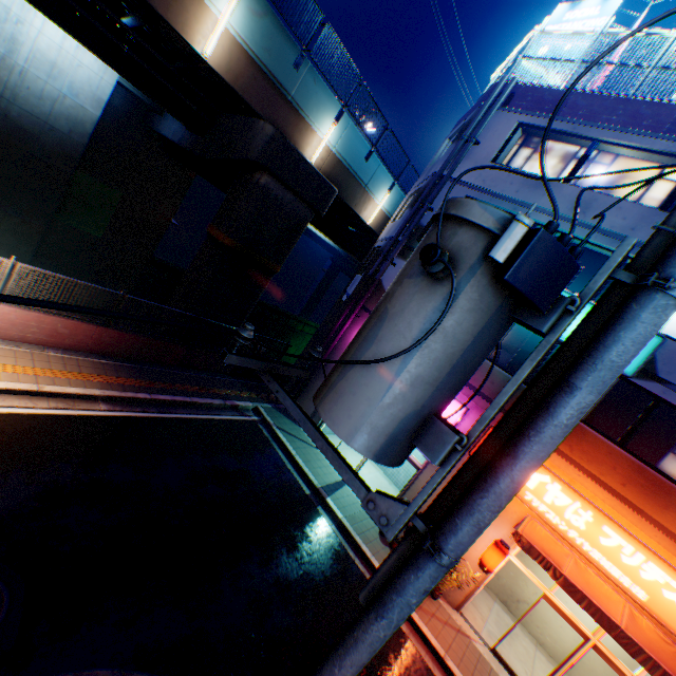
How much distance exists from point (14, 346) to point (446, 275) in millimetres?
11530

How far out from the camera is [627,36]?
1.42 meters

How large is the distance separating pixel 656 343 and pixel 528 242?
400 inches

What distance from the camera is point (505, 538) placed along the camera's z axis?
9.95 meters

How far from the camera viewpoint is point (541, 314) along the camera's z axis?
190 centimetres

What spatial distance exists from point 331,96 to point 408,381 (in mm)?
14802

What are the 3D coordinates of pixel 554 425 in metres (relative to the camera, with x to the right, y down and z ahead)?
(1.12, 0.45, 1.75)

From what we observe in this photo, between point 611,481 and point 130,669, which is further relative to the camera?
point 611,481

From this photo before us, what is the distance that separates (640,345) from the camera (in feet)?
5.45

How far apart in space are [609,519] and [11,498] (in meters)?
13.2

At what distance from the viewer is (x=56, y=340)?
967 cm

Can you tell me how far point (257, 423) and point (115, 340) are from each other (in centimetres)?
564

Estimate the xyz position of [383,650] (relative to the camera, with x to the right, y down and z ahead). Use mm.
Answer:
(1077, 7319, 7926)

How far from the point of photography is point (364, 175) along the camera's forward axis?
53.7 ft

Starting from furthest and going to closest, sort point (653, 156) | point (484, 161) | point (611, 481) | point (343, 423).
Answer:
1. point (484, 161)
2. point (653, 156)
3. point (611, 481)
4. point (343, 423)

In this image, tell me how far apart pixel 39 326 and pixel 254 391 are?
25.2ft

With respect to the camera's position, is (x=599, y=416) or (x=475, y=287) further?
(x=599, y=416)

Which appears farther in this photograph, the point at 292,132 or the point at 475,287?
the point at 292,132

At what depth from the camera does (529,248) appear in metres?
1.69

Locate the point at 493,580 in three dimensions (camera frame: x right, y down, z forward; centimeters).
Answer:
(573, 891, 1242)

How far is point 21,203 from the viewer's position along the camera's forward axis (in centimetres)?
1586

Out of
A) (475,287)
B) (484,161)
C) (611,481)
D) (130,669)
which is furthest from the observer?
(484,161)

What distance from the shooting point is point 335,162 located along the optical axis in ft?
49.1
